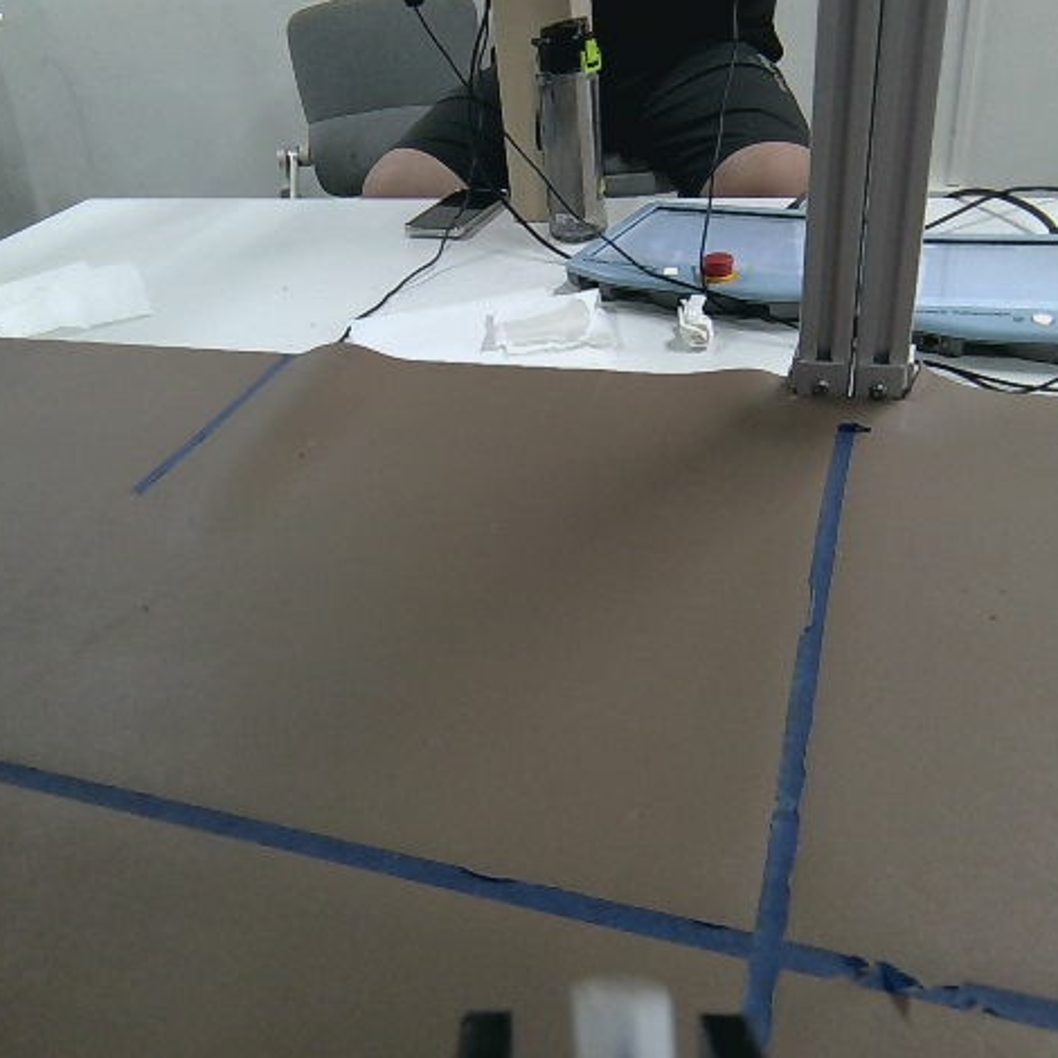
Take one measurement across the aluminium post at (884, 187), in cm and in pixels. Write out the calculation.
True span ~ 5.9 cm
Edges: (811, 181), (928, 191)
Apparent span = sqrt((928 - 811)**2 + (191 - 181)**2) = 117 px
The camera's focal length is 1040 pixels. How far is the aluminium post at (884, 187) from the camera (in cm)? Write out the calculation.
Distance from the camera = focal length * true span / apparent span = 1040 * 5.9 / 117 = 52.4 cm
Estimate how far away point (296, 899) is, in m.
0.371
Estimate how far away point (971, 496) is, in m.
0.532
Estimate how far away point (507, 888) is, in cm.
36.5
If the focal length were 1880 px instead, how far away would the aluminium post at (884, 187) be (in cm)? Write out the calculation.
Distance from the camera = focal length * true span / apparent span = 1880 * 5.9 / 117 = 94.8 cm
